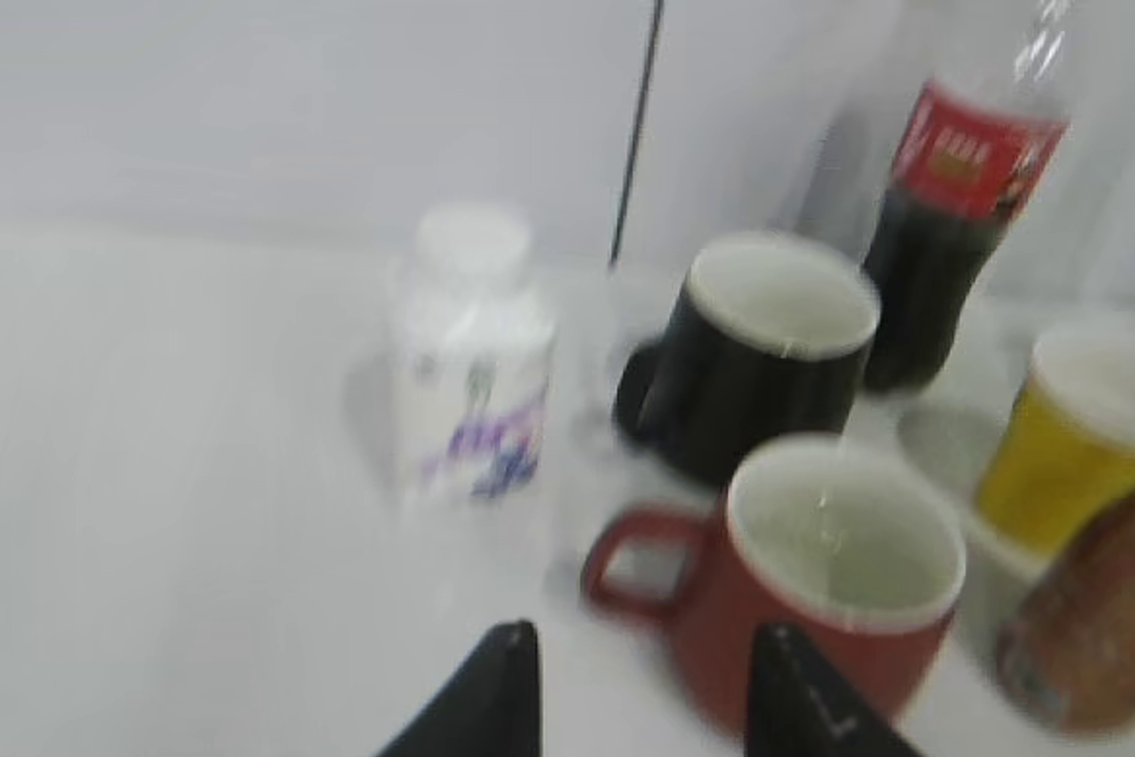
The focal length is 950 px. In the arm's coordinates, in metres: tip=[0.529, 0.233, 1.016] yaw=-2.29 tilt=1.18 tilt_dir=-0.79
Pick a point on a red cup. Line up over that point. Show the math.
Red cup: at (828, 540)
Going straight down, the gripper lands: below the image
Error right in the image ≈ 0.099 m
Error up in the image ≈ 0.164 m
Image right, in the arm's axes = (cos(yaw), sin(yaw)) = (cos(-2.29), sin(-2.29)) = (-0.659, -0.752)
Image up, in the arm's axes = (-sin(yaw), cos(yaw)) = (0.752, -0.659)
Move = error right * image right + error up * image up = 0.099 * (-0.659, -0.752) + 0.164 * (0.752, -0.659) = (0.058, -0.183) m
New position = tip + move = (0.529, 0.233) + (0.058, -0.183) = (0.587, 0.050) m
Length of the move = sqrt(0.058^2 + (-0.183)^2) = 0.192 m
Lined up to begin with (within 0.02 m)? 0.192 >= 0.02, so no
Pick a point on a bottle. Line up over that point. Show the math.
Bottle: at (988, 121)
Going straight down, the gripper lands: below the image
Error right in the image ≈ 0.150 m
Error up in the image ≈ 0.305 m
Image right, in the arm's axes = (cos(yaw), sin(yaw)) = (cos(-2.29), sin(-2.29)) = (-0.659, -0.752)
Image up, in the arm's axes = (-sin(yaw), cos(yaw)) = (0.752, -0.659)
Move = error right * image right + error up * image up = 0.150 * (-0.659, -0.752) + 0.305 * (0.752, -0.659) = (0.131, -0.314) m
New position = tip + move = (0.529, 0.233) + (0.131, -0.314) = (0.660, -0.081) m
Length of the move = sqrt(0.131^2 + (-0.314)^2) = 0.340 m
Lined up to begin with (within 0.02 m)? 0.340 >= 0.02, so no
